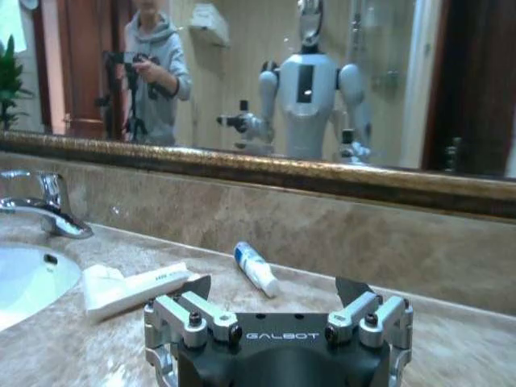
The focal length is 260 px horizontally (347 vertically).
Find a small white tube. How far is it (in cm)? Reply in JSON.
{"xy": [256, 269], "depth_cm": 48.7}
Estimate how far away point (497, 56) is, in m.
1.085
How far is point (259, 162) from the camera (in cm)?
54.4
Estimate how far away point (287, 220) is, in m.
0.556
